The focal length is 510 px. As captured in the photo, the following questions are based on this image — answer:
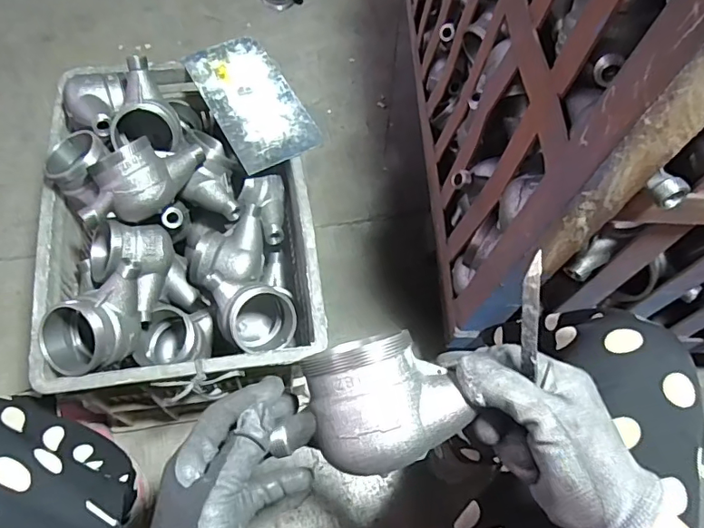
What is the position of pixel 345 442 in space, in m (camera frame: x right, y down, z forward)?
(-0.005, 0.112, 0.319)

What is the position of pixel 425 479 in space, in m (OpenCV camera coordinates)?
(0.114, 0.342, 0.814)

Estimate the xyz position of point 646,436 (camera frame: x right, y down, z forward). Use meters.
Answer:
(0.219, 0.129, 0.394)

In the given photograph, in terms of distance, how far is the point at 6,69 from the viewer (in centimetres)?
124.6

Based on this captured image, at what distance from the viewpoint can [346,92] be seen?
1.242 m

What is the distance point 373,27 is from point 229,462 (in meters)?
1.325

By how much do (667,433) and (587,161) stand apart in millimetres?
218

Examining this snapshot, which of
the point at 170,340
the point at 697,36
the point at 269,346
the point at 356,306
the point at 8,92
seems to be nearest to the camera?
the point at 697,36

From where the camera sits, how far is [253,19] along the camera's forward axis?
137.4cm

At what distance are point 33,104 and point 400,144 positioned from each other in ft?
2.987

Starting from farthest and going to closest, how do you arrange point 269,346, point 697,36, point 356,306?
point 356,306 > point 269,346 > point 697,36

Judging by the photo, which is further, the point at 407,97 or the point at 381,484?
the point at 407,97

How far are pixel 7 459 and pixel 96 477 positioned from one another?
9.9 cm

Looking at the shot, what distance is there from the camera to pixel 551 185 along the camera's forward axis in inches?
19.74

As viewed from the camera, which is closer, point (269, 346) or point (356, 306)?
point (269, 346)

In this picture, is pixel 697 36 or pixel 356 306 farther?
pixel 356 306

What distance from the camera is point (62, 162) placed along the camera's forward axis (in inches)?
27.18

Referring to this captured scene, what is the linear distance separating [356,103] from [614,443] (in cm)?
105.0

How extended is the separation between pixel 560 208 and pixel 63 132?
27.70 inches

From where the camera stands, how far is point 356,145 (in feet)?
3.821

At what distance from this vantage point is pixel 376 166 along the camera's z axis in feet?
3.750

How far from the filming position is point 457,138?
2.789ft

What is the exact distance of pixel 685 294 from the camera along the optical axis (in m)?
0.696
